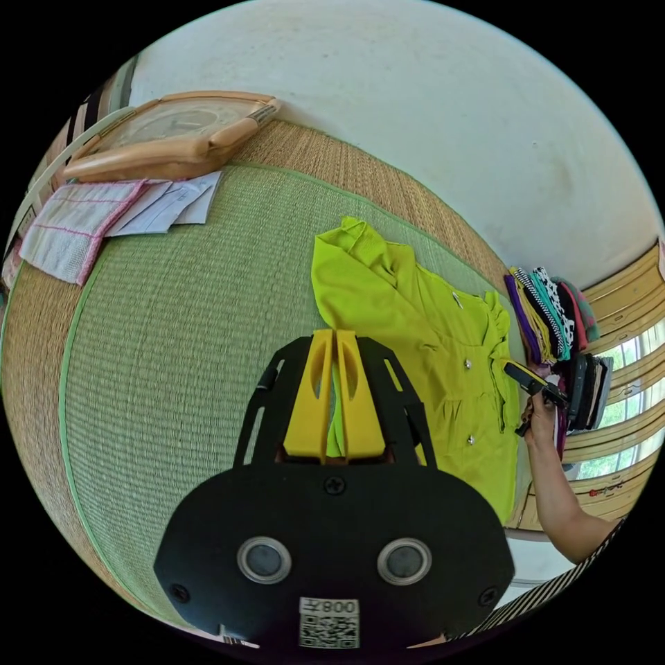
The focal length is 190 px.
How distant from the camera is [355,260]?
0.749 feet

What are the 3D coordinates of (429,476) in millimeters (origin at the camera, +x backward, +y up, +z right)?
(-47, -42, 29)

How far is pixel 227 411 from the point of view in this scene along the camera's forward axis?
0.14m

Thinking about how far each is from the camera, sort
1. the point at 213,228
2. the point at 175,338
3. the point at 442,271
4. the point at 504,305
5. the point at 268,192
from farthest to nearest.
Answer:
the point at 504,305, the point at 442,271, the point at 268,192, the point at 213,228, the point at 175,338

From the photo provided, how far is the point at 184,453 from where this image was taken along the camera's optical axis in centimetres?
11.0

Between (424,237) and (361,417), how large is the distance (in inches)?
15.15

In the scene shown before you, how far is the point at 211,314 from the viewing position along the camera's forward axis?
5.85 inches

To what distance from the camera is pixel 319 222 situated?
226mm

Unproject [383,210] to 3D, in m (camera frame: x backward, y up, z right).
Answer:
(-0.293, 0.224, 0.086)

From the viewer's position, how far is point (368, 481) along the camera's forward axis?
0.156 ft

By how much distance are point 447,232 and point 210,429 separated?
58.2cm

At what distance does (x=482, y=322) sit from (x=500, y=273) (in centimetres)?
46.5

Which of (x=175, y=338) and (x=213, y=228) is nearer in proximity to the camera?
(x=175, y=338)

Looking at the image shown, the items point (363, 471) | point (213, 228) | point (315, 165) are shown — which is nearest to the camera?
point (363, 471)

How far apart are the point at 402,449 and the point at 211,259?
0.685 feet

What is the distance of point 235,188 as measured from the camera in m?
0.19

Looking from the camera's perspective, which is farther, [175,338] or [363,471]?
[175,338]

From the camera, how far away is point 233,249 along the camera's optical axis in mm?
170

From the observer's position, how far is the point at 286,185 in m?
0.22

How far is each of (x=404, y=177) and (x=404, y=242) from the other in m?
0.29

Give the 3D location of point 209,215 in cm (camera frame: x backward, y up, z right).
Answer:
(-16.5, 13.6, -13.9)

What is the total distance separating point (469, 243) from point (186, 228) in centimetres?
66.0

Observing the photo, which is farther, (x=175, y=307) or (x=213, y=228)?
(x=213, y=228)
